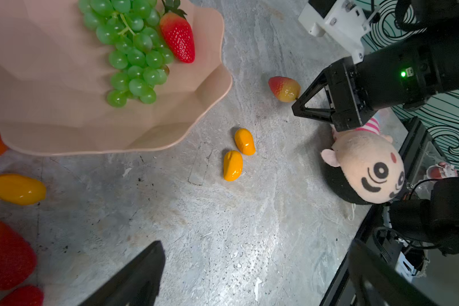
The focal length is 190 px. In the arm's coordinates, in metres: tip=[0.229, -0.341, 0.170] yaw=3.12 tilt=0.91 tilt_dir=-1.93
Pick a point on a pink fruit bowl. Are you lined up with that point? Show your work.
Pink fruit bowl: at (49, 70)
Going straight down, the gripper lands at: (202, 233)
Error right in the image ≈ -0.176 m
Error up in the image ≈ 0.155 m
Image right, in the arm's axes = (cos(yaw), sin(yaw)) = (cos(3.12), sin(3.12)) = (-1.000, 0.022)
Image up, in the arm's axes = (-sin(yaw), cos(yaw)) = (-0.022, -1.000)
Move = error right × image right + error up × image up = -0.176 × (-1.000, 0.022) + 0.155 × (-0.022, -1.000) = (0.173, -0.159) m
Target = tip + move = (0.229, -0.341) + (0.173, -0.159) = (0.402, -0.500) m
Length of the move = √(0.173² + (-0.159)²) = 0.235 m
Lined up (within 0.02 m)? 0.235 ≥ 0.02, so no
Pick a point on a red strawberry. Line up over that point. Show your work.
Red strawberry: at (175, 28)
Going straight down, the gripper lands at: (202, 233)
Error right in the image ≈ -0.062 m
Error up in the image ≈ 0.220 m
Image right, in the arm's axes = (cos(yaw), sin(yaw)) = (cos(3.12), sin(3.12)) = (-1.000, 0.022)
Image up, in the arm's axes = (-sin(yaw), cos(yaw)) = (-0.022, -1.000)
Move = error right × image right + error up × image up = -0.062 × (-1.000, 0.022) + 0.220 × (-0.022, -1.000) = (0.057, -0.221) m
Target = tip + move = (0.229, -0.341) + (0.057, -0.221) = (0.286, -0.562) m
Length of the move = √(0.057² + (-0.221)²) = 0.228 m
Lined up before the move (within 0.02 m)? 0.228 ≥ 0.02, so no
